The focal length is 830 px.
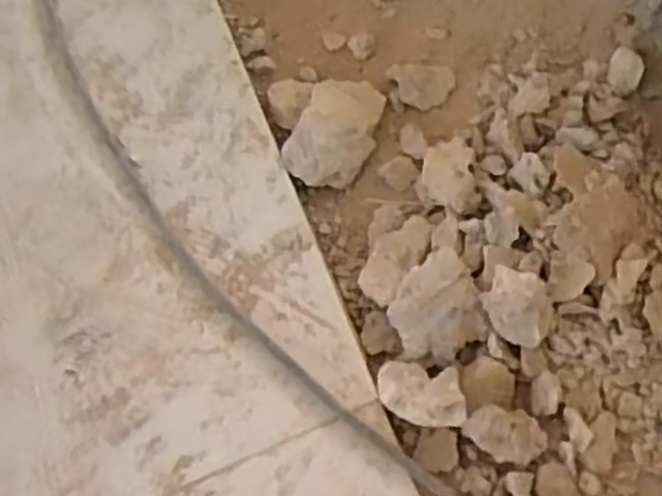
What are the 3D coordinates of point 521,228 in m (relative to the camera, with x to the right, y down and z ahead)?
(0.152, -0.016, 0.655)

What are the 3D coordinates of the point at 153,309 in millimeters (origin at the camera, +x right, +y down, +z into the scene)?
(-145, 49, 702)

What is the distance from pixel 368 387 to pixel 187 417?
144 mm

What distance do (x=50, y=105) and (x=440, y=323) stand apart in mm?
416

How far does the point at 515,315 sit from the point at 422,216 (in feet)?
0.44

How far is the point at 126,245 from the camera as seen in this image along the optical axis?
2.386ft

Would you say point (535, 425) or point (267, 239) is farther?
point (267, 239)

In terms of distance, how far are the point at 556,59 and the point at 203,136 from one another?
1.094ft

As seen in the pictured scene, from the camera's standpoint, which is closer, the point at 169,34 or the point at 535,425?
the point at 535,425

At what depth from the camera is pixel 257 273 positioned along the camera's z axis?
70.0cm

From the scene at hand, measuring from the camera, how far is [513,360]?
65.4 cm

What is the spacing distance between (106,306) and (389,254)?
0.785 ft

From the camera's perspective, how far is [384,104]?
2.469 feet

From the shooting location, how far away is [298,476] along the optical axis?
0.65m

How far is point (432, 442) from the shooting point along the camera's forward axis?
65.7 cm

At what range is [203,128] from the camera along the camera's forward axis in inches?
29.50

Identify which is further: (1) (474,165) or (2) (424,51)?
(2) (424,51)

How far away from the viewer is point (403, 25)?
78.3 cm

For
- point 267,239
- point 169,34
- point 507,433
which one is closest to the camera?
point 507,433

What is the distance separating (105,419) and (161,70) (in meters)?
0.31

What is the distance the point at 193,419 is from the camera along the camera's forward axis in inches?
26.51

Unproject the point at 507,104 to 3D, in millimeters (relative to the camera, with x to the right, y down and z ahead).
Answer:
(157, -128, 722)

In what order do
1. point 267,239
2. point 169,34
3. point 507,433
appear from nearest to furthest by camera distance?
point 507,433 → point 267,239 → point 169,34
